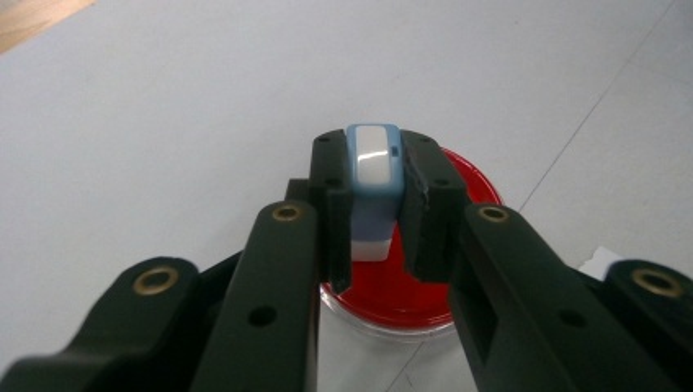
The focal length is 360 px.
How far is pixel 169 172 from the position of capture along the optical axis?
16.7 cm

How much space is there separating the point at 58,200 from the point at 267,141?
10.1cm

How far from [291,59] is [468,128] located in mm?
104

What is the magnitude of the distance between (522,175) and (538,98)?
4.8 centimetres

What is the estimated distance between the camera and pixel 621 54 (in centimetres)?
18.4

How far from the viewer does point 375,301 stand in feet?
0.389

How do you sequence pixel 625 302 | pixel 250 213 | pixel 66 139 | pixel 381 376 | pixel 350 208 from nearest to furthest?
1. pixel 625 302
2. pixel 350 208
3. pixel 381 376
4. pixel 250 213
5. pixel 66 139

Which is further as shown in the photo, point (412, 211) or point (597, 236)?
point (597, 236)

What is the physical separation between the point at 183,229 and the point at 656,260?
0.613 ft

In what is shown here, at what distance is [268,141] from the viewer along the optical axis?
172 millimetres

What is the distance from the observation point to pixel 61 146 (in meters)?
0.180

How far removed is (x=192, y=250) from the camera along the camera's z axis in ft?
0.480

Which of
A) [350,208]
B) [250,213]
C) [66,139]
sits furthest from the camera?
[66,139]

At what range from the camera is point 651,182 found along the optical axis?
0.482 ft

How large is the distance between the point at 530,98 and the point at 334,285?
14.3 centimetres

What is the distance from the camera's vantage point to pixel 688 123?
6.30 inches

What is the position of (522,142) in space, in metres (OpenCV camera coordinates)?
(0.081, -0.024, 0.161)

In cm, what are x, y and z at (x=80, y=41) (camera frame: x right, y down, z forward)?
(-16.7, -9.7, 22.2)

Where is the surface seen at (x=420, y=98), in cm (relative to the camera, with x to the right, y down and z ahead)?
(3.8, -4.9, 17.8)

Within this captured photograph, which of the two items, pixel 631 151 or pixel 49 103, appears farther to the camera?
pixel 49 103

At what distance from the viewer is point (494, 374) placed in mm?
66

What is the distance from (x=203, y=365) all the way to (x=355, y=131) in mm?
79

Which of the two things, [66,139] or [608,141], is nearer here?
[608,141]
